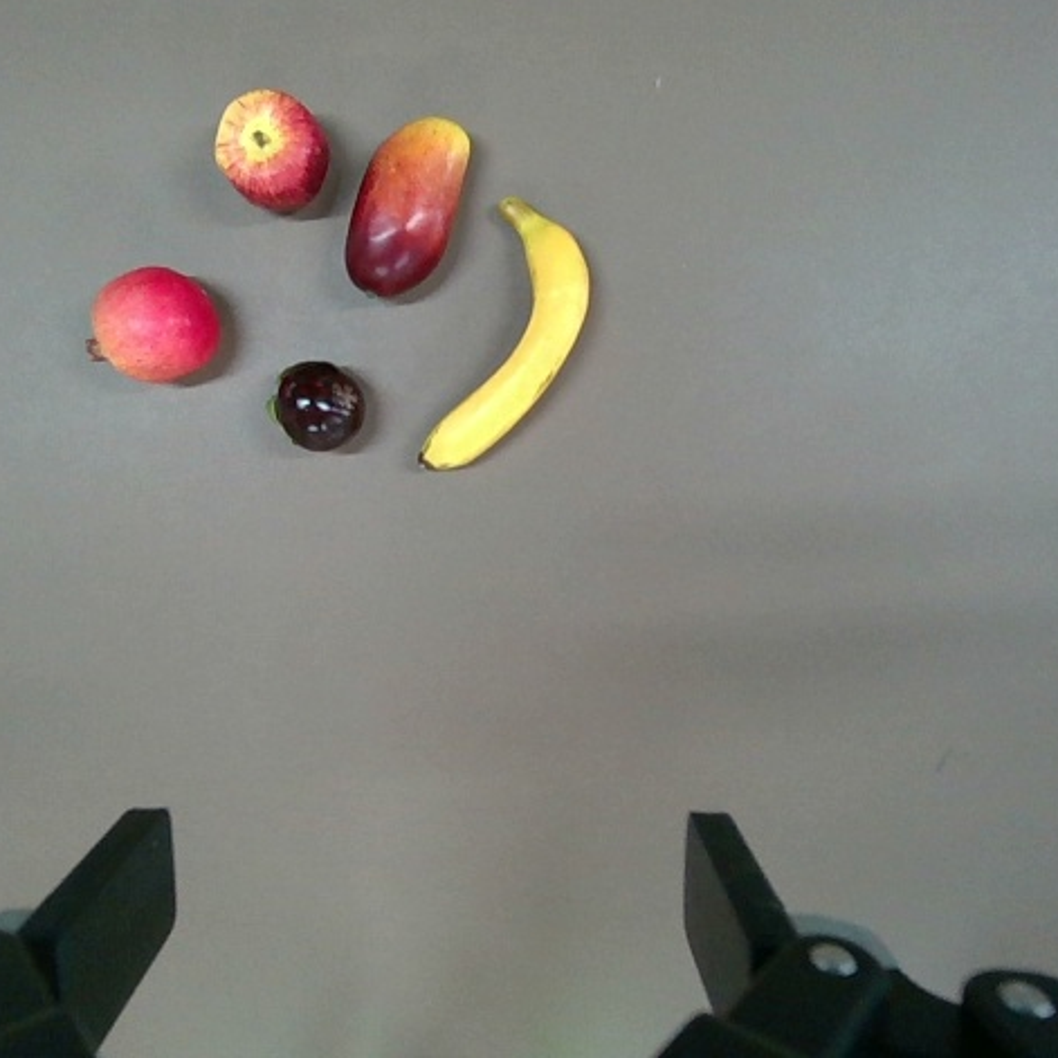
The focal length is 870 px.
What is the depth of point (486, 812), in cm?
65.5
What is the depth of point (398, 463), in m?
0.626
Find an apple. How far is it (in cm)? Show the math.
Location: (275, 153)
Endpoints: (235, 188), (309, 113)
Span in the image = sqrt((309 - 235)^2 + (188 - 113)^2) = 105 px
Physical span: about 6.7 cm
Depth = focal length * physical span / span in the image = 870 * 6.7 / 105 = 55.5 cm
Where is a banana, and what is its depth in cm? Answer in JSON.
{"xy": [499, 405], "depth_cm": 58.3}
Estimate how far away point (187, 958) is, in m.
0.675
